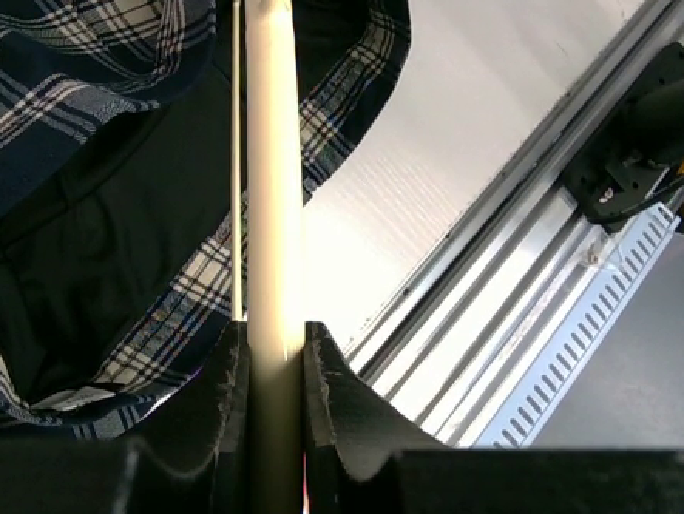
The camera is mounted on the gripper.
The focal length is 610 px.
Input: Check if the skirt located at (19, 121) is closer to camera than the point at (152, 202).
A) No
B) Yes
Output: B)
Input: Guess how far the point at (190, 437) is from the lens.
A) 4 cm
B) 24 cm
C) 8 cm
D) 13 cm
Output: C)
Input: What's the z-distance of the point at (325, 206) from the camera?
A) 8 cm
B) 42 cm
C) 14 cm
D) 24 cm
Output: B)
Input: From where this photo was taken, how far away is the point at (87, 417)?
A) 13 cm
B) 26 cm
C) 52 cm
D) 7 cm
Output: B)
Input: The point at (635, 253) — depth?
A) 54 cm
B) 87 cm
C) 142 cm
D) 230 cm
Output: A)
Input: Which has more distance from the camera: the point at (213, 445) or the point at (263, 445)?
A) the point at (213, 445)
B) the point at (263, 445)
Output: B)
